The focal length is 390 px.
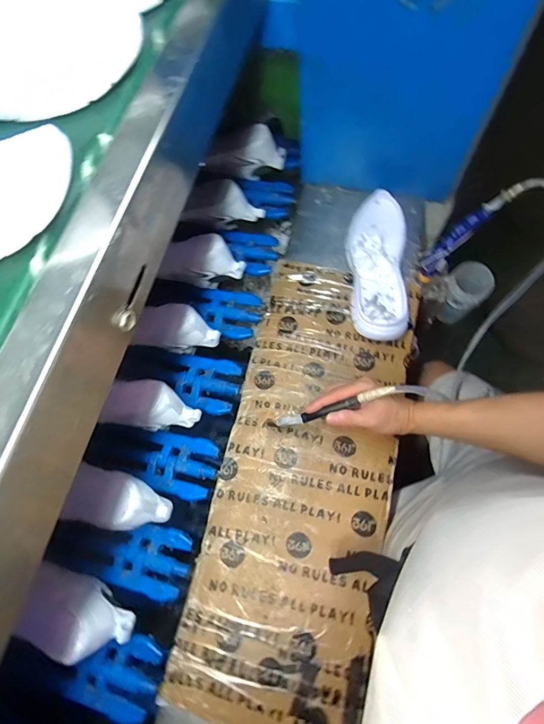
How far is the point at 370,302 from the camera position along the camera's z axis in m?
0.64

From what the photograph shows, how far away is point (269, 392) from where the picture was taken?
2.058ft

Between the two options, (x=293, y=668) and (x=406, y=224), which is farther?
(x=406, y=224)

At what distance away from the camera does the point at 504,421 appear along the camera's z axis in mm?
463

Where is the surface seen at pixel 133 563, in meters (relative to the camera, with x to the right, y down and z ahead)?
(-0.210, 0.305, 0.590)

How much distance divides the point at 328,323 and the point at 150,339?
303 millimetres

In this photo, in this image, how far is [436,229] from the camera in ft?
2.71

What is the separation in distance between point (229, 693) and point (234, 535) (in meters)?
0.18

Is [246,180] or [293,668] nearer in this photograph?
[293,668]

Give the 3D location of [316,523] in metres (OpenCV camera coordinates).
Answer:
(0.063, 0.227, 0.551)

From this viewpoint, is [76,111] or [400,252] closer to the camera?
[76,111]

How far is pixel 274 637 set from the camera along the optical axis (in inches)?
19.99

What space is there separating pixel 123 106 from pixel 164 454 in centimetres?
48.6

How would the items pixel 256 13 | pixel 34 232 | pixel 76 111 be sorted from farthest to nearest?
pixel 256 13 → pixel 76 111 → pixel 34 232

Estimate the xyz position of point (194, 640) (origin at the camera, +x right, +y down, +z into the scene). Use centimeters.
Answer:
(-10.2, 36.5, 51.4)

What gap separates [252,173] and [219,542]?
2.381 ft

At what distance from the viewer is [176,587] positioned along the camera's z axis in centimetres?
56.8

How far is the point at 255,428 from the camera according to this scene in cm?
60.5

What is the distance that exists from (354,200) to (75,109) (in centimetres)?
55.8

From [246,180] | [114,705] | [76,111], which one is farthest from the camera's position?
[246,180]

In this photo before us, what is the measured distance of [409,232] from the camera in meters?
0.72

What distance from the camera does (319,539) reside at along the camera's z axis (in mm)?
545

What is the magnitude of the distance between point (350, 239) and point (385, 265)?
94 millimetres
